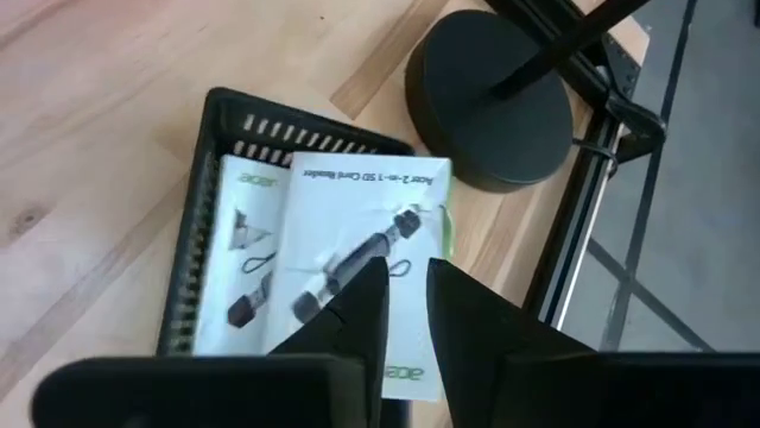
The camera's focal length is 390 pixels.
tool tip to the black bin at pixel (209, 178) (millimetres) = 126
